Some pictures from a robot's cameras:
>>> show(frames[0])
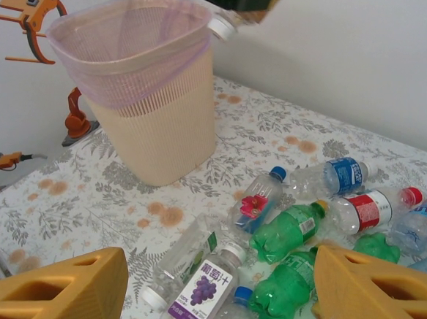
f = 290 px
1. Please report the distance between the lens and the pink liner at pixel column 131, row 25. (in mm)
606 millimetres.
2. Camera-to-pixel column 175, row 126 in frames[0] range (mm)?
523 millimetres.
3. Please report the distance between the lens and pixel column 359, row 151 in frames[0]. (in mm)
628 millimetres.
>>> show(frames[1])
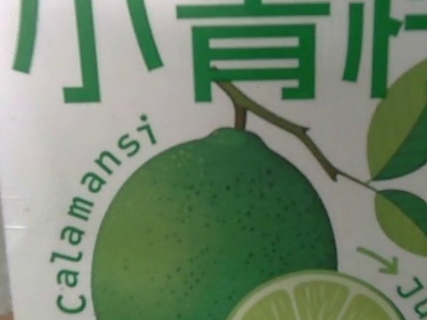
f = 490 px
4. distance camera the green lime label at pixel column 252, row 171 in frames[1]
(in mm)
51 millimetres.
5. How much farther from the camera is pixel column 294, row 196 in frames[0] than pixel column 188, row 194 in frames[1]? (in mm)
506 millimetres.
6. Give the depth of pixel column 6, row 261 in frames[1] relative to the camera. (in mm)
55 millimetres.
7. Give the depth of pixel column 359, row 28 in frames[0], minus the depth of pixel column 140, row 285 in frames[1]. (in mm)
545 millimetres.
